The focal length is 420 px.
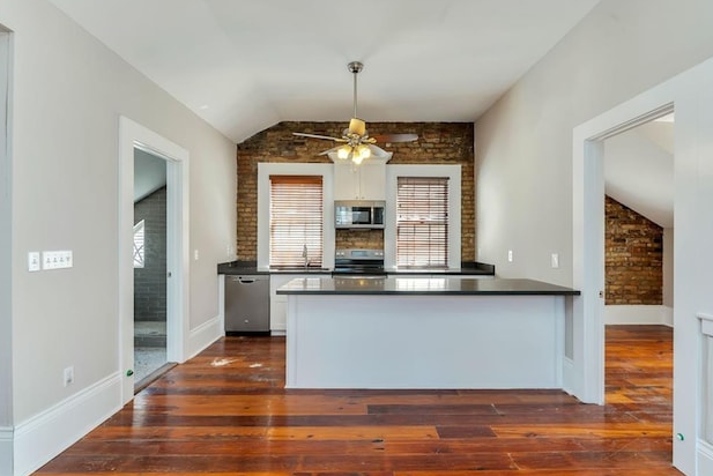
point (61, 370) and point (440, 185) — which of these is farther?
point (440, 185)

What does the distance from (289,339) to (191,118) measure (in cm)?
255

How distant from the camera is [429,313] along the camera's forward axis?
11.4 feet

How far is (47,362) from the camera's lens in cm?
243

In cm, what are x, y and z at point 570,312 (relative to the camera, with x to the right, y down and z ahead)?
(171, 60, 334)

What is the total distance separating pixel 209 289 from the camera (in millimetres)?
5021

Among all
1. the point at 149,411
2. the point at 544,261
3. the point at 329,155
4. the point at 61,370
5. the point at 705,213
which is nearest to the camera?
the point at 705,213

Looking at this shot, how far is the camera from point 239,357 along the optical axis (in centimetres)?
442

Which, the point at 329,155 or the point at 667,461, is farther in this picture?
the point at 329,155

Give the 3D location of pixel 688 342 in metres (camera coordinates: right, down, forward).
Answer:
(1.72, 0.54, 2.15)

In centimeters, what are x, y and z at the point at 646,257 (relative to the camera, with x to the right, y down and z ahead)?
(414, 27, 594)

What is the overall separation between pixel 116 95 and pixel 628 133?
4637mm

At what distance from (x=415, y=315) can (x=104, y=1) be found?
120 inches

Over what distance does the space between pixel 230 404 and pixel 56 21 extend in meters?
2.73

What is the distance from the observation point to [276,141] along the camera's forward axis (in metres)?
6.00

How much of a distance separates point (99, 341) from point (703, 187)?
3.69 metres

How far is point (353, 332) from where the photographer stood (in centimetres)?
348

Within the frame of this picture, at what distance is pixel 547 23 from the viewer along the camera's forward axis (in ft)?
10.3

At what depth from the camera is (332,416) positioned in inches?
115

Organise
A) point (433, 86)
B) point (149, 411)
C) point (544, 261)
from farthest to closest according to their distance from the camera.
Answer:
point (433, 86) → point (544, 261) → point (149, 411)

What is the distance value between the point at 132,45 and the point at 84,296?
1.80 m

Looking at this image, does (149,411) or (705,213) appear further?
(149,411)

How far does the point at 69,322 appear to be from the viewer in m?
2.59
